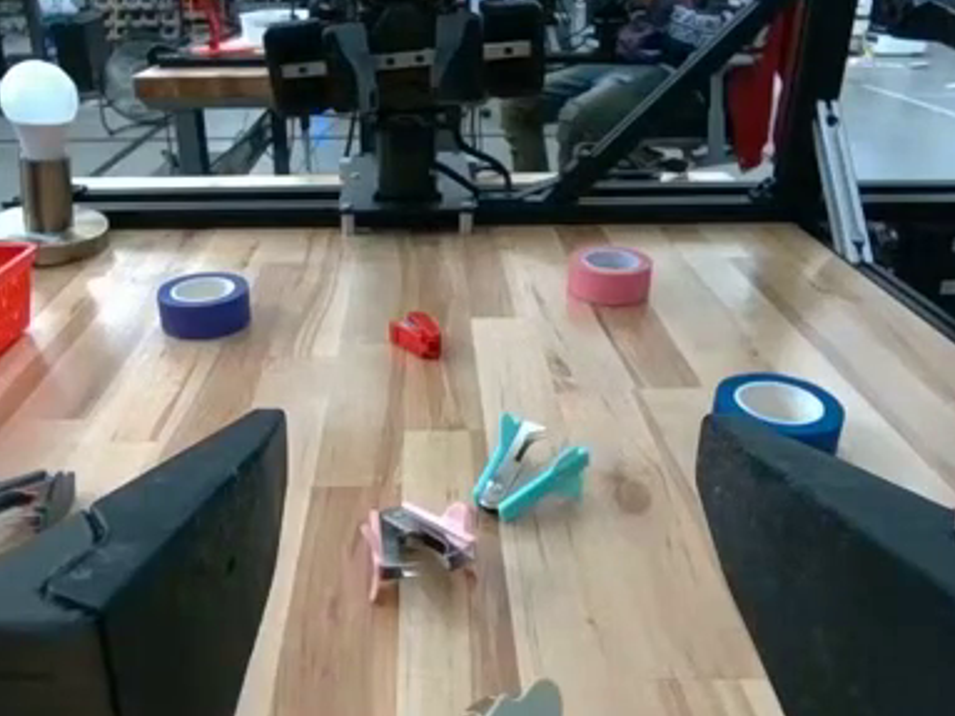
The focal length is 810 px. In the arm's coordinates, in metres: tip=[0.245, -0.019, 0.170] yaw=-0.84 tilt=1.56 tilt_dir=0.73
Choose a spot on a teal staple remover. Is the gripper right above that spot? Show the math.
Teal staple remover: at (509, 492)
Where the gripper would land: below the picture
Gap right in the picture ≈ 0.029 m
Gap up in the picture ≈ 0.236 m
Picture right, in the arm's axes = (cos(yaw), sin(yaw)) = (cos(-0.84), sin(-0.84)) = (0.667, -0.745)
Picture up, in the arm's axes = (-sin(yaw), cos(yaw)) = (0.745, 0.667)
Move = gap right · picture right + gap up · picture up = 0.029 · (0.667, -0.745) + 0.236 · (0.745, 0.667) = (0.195, 0.136) m
New position = tip + move = (0.245, -0.019) + (0.195, 0.136) = (0.440, 0.117) m
Distance to move = √(0.195² + 0.136²) = 0.238 m
Lined up (within 0.02 m)? 0.238 ≥ 0.02, so no
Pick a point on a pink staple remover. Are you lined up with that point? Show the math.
Pink staple remover: at (400, 527)
Where the gripper would land: below the picture
Gap right in the picture ≈ -0.022 m
Gap up in the picture ≈ 0.199 m
Picture right, in the arm's axes = (cos(yaw), sin(yaw)) = (cos(-0.84), sin(-0.84)) = (0.667, -0.745)
Picture up, in the arm's axes = (-sin(yaw), cos(yaw)) = (0.745, 0.667)
Move = gap right · picture right + gap up · picture up = -0.022 · (0.667, -0.745) + 0.199 · (0.745, 0.667) = (0.134, 0.149) m
New position = tip + move = (0.245, -0.019) + (0.134, 0.149) = (0.379, 0.130) m
Distance to move = √(0.134² + 0.149²) = 0.200 m
Lined up (within 0.02 m)? 0.200 ≥ 0.02, so no
